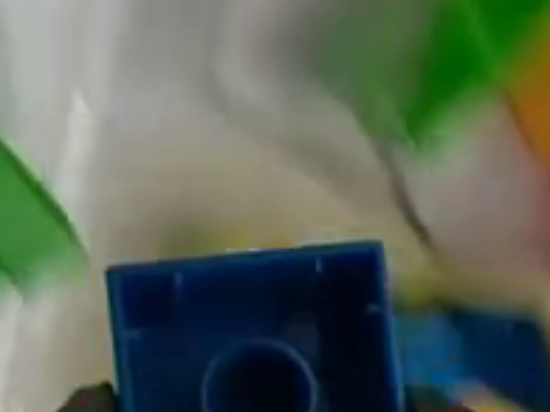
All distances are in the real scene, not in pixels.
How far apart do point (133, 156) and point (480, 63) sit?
3.75 inches

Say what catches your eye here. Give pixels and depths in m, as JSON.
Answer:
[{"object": "blue block", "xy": [252, 396], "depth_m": 0.099}]

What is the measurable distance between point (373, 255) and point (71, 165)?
6.34 inches

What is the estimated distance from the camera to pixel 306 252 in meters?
0.10

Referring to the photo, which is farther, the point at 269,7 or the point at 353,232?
the point at 353,232

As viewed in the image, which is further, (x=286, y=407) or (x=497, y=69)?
(x=497, y=69)

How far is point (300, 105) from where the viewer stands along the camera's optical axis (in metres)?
0.28

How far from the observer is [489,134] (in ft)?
1.02

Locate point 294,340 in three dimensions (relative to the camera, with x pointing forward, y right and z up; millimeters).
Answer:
(102, 2, -15)

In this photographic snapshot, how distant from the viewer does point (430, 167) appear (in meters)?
0.30

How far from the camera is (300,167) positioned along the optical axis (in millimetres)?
282

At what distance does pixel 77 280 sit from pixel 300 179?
0.07 meters

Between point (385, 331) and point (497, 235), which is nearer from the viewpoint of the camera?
point (385, 331)

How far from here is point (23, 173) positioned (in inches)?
8.40

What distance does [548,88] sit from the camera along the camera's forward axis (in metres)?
0.29

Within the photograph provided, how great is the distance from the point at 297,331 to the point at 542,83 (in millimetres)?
206

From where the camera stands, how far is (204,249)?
274mm

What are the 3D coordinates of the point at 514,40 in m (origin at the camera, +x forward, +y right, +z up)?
(0.250, 0.061, 0.042)
